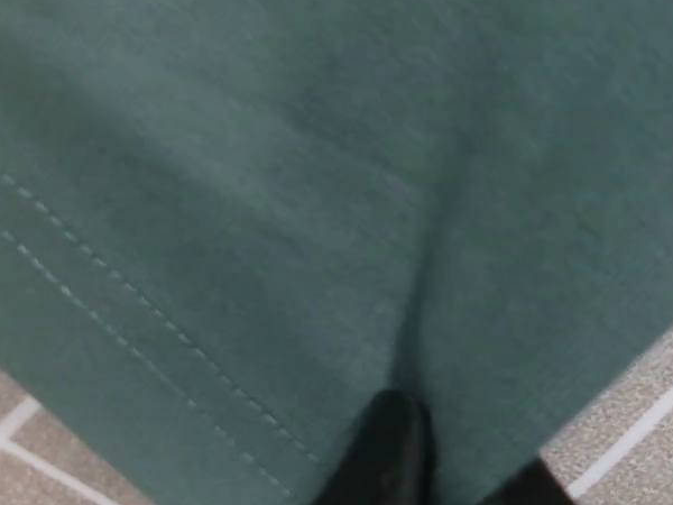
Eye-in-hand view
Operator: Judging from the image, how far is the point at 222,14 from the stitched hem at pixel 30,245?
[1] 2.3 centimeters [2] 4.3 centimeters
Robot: 2
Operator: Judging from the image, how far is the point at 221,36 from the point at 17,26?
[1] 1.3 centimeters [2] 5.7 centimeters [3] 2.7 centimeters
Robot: 3
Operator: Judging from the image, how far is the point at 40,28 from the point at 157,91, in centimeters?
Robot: 1.7 centimeters
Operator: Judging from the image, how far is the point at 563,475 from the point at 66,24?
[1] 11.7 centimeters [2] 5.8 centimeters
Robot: 1
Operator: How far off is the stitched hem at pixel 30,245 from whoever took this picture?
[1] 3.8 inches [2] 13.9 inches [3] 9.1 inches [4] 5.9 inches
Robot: 4
